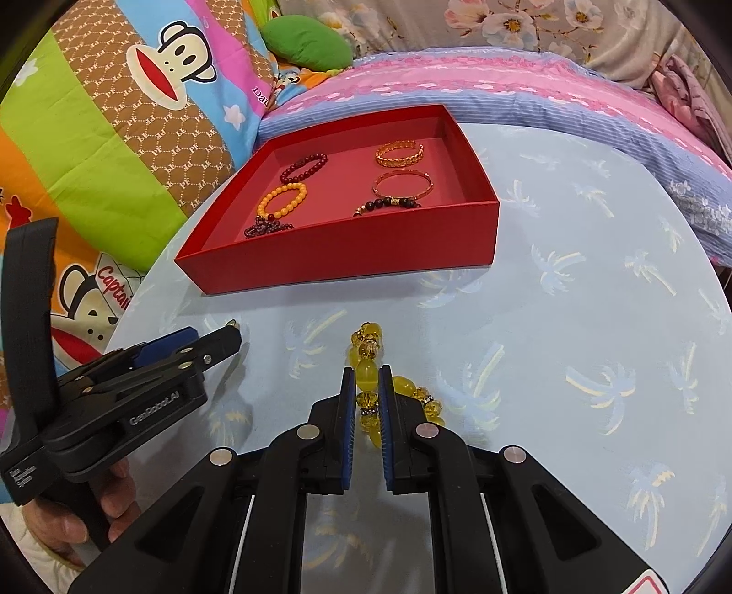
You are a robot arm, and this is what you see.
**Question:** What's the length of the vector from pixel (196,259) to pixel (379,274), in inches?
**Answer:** 5.5 inches.

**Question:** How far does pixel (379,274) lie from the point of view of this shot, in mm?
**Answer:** 193 millimetres.

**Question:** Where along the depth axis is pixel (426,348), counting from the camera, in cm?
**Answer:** 15.5 centimetres.

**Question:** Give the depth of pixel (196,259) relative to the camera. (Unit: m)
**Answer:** 0.186 metres.

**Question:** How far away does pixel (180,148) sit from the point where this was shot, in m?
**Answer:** 0.320 metres.

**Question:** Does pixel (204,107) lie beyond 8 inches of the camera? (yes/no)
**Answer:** Yes.

